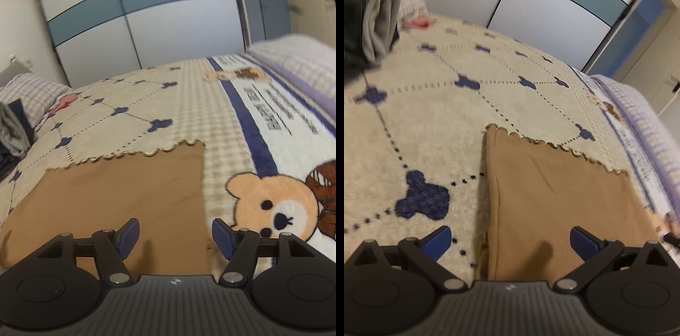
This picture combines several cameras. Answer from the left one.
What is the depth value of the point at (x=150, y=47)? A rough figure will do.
1322 millimeters
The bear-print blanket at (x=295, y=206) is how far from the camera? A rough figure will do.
191 millimeters
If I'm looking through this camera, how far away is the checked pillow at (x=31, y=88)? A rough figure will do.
773 millimeters
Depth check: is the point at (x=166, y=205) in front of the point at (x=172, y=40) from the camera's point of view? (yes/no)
yes
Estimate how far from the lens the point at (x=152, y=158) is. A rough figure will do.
336 millimeters
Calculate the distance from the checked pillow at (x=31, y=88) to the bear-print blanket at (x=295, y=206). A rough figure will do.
1164 millimeters
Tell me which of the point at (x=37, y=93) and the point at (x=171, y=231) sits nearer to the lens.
the point at (x=171, y=231)
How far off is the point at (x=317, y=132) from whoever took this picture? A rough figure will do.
280 millimeters
